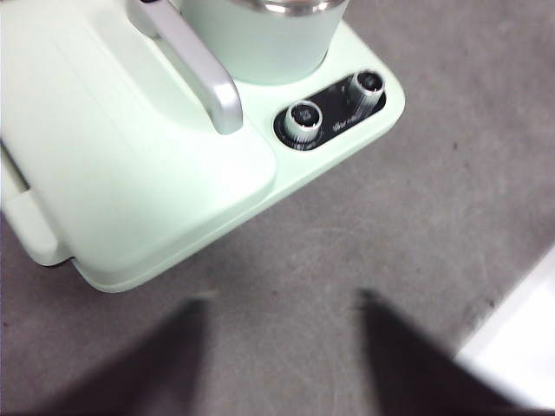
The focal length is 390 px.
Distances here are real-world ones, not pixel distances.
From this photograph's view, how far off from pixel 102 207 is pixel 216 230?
0.08 meters

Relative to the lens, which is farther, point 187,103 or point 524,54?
point 524,54

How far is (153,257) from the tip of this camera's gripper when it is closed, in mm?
174

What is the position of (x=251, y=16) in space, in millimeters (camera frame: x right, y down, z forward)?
(-25, -150, 310)

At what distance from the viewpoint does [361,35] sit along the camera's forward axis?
0.52 m

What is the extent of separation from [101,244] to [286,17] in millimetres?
219

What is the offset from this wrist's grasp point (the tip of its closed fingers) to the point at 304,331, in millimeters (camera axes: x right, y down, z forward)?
(17, 80, 227)

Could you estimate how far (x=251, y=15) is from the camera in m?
0.31

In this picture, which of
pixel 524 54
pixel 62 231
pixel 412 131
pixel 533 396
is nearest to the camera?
pixel 62 231

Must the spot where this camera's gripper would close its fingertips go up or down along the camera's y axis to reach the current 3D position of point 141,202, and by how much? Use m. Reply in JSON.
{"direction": "up", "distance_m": 0.034}

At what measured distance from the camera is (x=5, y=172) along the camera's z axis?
28.4 centimetres

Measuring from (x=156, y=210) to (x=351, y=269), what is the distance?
196 millimetres

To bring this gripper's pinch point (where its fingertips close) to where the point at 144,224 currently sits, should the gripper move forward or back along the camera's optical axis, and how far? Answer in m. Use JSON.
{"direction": "forward", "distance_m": 0.149}

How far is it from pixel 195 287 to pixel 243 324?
5.3 cm

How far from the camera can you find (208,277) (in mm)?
353

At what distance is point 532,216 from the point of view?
0.45 m

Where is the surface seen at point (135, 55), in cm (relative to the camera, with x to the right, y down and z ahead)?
(-12.2, -12.7, 32.6)

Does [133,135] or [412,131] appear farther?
[412,131]

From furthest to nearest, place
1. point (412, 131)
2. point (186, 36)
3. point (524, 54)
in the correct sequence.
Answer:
point (524, 54) → point (412, 131) → point (186, 36)

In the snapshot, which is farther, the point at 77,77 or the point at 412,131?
the point at 412,131

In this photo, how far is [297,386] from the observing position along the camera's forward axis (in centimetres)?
33.0

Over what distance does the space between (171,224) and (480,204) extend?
1.133 feet

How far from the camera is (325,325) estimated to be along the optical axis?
35.5cm

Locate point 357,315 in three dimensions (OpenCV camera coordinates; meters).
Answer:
(0.068, 0.099, 0.365)

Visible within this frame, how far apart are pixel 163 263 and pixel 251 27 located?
19.9cm

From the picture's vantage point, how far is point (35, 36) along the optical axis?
1.040 ft

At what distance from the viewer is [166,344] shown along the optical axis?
0.09 metres
